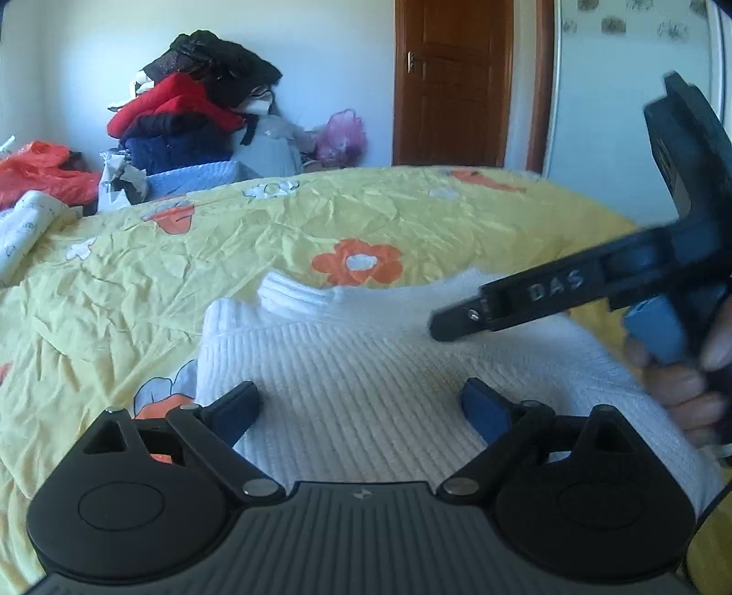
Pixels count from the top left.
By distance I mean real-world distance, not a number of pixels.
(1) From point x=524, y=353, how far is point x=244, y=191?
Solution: About 524 mm.
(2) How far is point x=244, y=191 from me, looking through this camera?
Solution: About 540 mm.
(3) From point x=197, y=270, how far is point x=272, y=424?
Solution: About 261 mm.
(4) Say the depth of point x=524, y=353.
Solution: About 155 mm.
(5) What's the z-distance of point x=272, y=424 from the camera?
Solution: About 127 mm.
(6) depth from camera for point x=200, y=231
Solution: About 405 mm.
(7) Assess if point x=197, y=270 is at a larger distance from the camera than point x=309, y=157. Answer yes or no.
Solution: No.
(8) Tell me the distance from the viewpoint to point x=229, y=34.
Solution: About 1496 mm.
